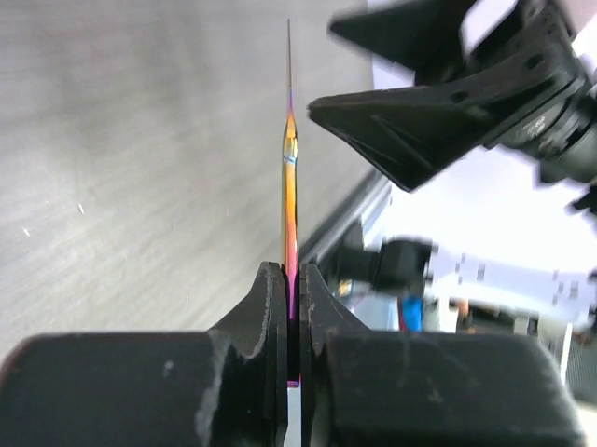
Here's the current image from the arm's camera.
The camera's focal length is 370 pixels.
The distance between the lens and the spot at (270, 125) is 416 mm.
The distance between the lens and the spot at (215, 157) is 342 mm.
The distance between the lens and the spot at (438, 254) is 510 mm.
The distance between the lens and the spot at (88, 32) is 232 mm.
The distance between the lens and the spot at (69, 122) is 227 mm.
